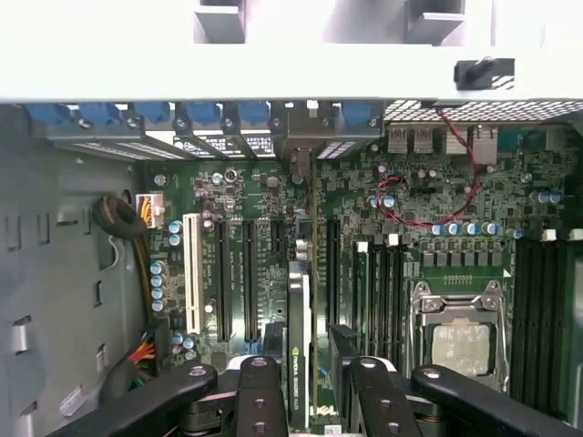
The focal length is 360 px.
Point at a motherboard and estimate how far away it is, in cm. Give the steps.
Pixel: (420, 278)
Opposite edges: (152, 308), (516, 256)
Apparent size = √((516 − 152)² + (308 − 256)²) = 368 px
Real size ≈ 27.5 cm
Depth = focal length × real size / apparent size = 360 × 27.5 / 368 = 26.9 cm
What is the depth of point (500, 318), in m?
0.270
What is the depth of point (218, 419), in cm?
9.2
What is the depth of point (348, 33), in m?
0.271
